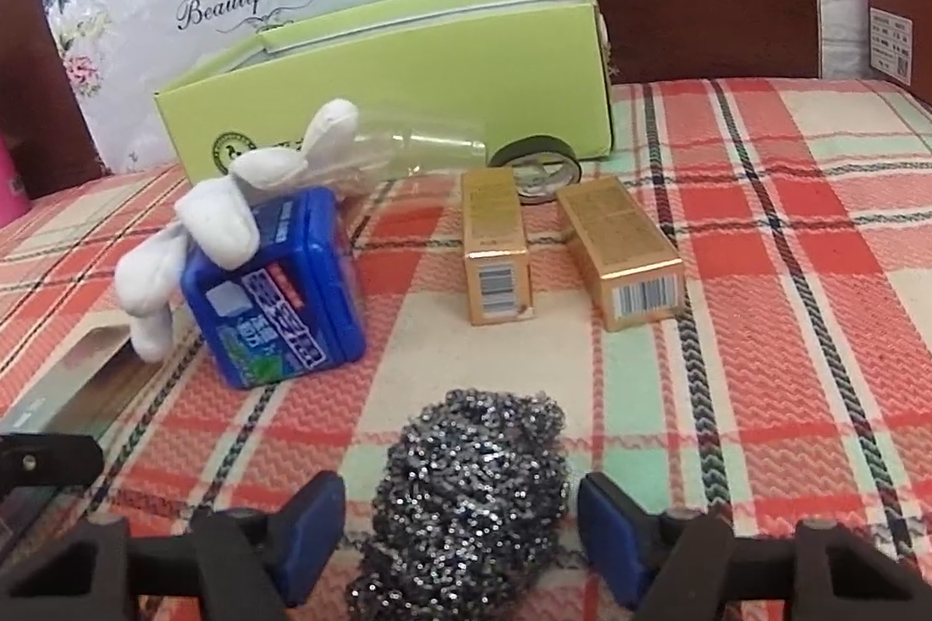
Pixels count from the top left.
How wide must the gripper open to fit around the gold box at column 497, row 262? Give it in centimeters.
2.3 centimeters

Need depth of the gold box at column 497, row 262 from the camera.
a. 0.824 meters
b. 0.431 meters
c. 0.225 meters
c.

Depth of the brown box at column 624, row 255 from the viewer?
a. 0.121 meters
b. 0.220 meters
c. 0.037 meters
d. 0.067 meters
b.

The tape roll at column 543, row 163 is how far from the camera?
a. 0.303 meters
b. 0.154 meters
a.

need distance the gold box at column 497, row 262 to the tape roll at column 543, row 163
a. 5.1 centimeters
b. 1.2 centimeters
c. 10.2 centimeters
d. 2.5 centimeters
c.

